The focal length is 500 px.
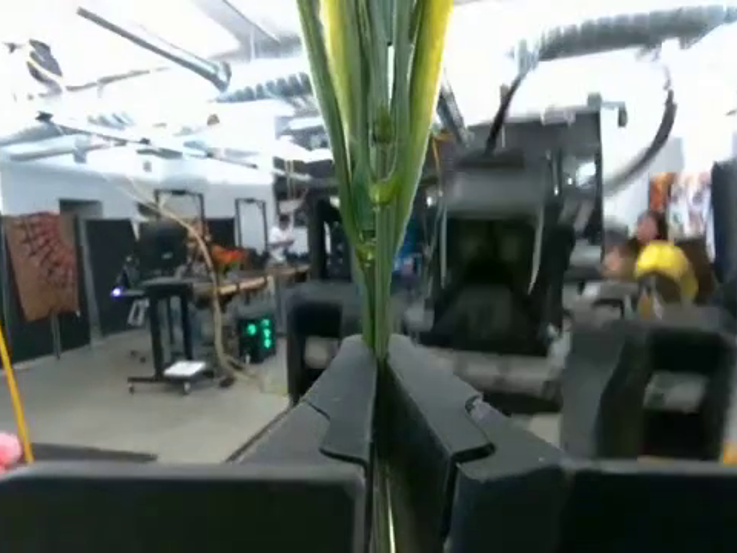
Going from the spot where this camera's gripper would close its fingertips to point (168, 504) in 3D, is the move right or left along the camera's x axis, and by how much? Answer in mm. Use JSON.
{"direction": "left", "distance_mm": 17}

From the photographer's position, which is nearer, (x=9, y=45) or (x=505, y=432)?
(x=505, y=432)

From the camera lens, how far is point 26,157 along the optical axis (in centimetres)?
488.7

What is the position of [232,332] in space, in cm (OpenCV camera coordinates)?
(-135.2, 55.6, 484.8)

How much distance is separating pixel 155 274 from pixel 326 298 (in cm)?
451.8

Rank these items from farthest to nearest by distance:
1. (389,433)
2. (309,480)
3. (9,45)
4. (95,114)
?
(95,114) → (9,45) → (389,433) → (309,480)

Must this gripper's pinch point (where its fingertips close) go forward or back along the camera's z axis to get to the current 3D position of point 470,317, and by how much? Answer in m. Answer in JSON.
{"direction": "forward", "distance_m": 0.123}

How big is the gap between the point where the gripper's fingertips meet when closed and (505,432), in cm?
4.6

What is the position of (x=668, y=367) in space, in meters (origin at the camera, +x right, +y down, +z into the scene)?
(0.117, 0.036, 0.201)

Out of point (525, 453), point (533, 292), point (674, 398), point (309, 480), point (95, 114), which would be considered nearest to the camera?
point (309, 480)

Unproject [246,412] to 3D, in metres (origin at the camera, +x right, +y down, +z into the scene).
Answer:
(-0.917, 1.018, 3.658)

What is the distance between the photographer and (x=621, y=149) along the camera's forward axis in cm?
469.1

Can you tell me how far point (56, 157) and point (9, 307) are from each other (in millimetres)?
1677

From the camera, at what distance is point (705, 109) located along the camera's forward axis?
4.393 metres

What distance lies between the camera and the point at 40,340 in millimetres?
4804

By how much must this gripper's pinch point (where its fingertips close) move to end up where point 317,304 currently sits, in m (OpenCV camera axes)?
(-0.027, -0.007, 0.124)

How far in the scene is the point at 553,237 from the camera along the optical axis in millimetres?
222

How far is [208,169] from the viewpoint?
5457 mm

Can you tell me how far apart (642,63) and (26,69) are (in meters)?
5.332

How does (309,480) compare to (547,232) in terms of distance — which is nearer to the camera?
(309,480)

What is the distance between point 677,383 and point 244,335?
16.158ft

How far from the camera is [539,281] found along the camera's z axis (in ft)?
0.749

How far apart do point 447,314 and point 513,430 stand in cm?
17.0

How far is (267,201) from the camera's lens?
562.1cm

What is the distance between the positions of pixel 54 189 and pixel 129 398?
2.582 m

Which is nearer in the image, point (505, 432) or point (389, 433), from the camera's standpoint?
point (505, 432)

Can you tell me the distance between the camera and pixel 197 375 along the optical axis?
429.9cm
